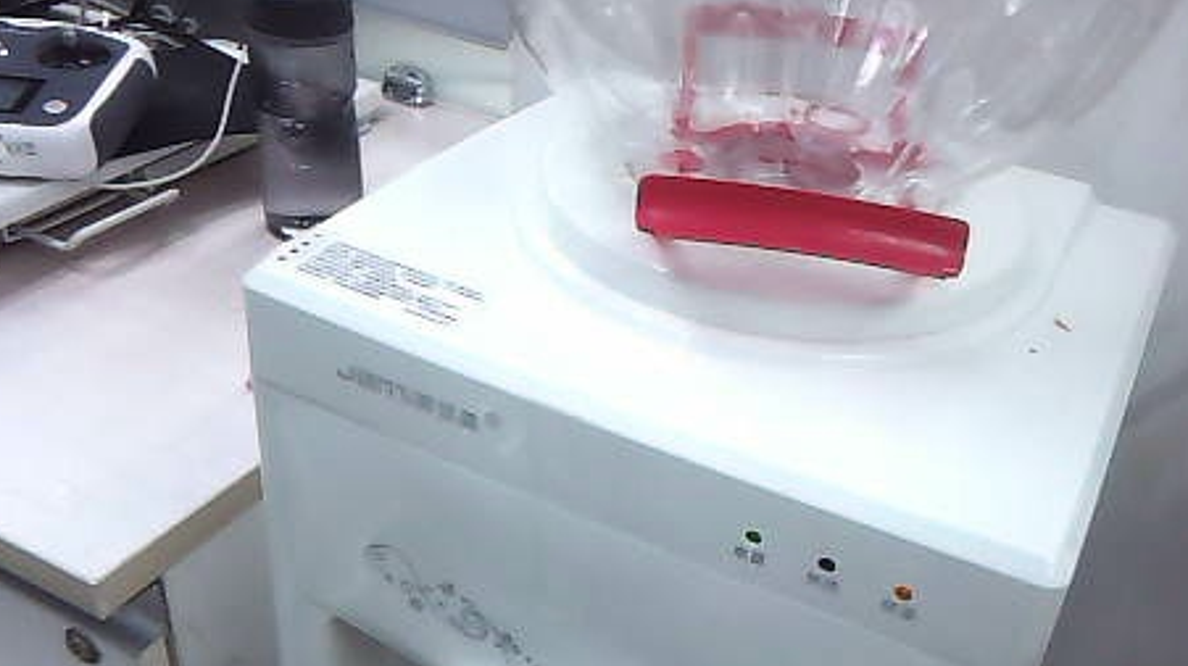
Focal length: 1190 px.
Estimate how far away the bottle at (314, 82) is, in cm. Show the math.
Actual span ≈ 6.3 cm
Endpoints: (258, 86), (352, 81)
Span in the image = √((352 - 258)² + (86 - 81)²) = 94 px
Distance from the camera = focal length · actual span / span in the image = 1190 · 6.3 / 94 = 79.8 cm
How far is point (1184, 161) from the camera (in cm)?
55.8
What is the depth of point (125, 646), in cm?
63.3
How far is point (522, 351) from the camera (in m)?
0.41
